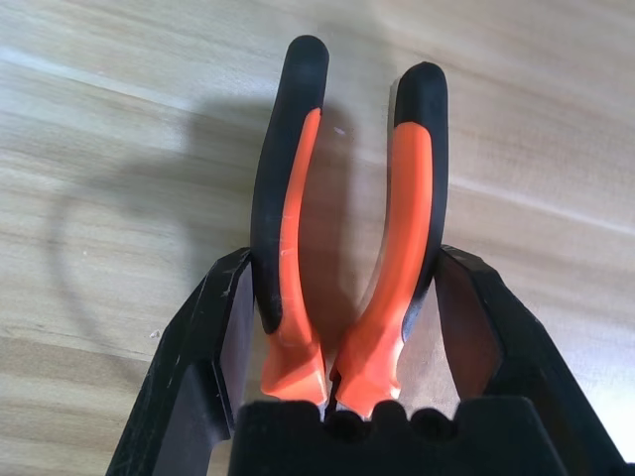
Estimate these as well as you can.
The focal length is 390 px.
Operator: How far off is the pliers at 406,228 from whoever took this picture? Measure in millimeters. Answer in a sentence.
Robot: The pliers at 406,228 sits about 110 mm away.
Operator: How far off is the spot at pixel 297,393 from whoever took this picture? Measure in millimeters. Answer in a sentence.
Robot: The spot at pixel 297,393 sits about 117 mm away.
Operator: How far off is the spot at pixel 292,419 from whoever took this picture? Measure in millimeters. Answer in a sentence.
Robot: The spot at pixel 292,419 sits about 60 mm away.
